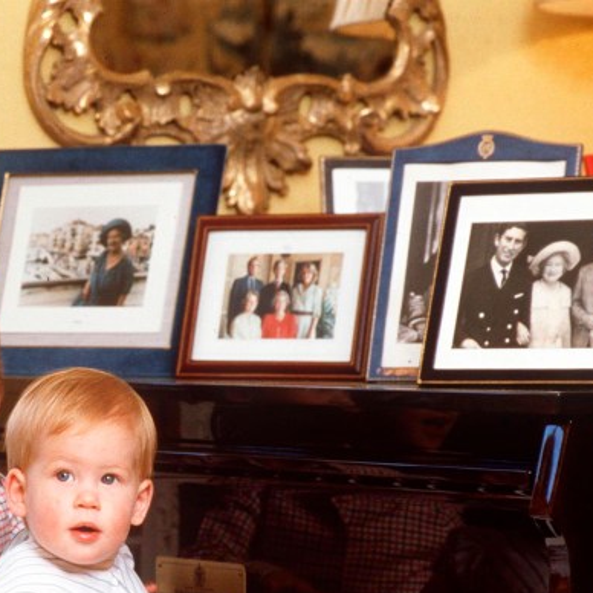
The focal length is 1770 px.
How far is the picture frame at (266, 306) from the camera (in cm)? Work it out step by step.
Edge pixels: (187, 288), (375, 288)
Actual size ~ 31.5 cm
Apparent size = 375 - 187 = 188 px
Depth = focal length * actual size / apparent size = 1770 * 31.5 / 188 = 296.6 cm
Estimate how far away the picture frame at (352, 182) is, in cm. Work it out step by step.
Edge pixels: (321, 184), (389, 184)
Actual size ~ 13.0 cm
Apparent size = 389 - 321 = 68 px
Depth = focal length * actual size / apparent size = 1770 * 13.0 / 68 = 338.4 cm
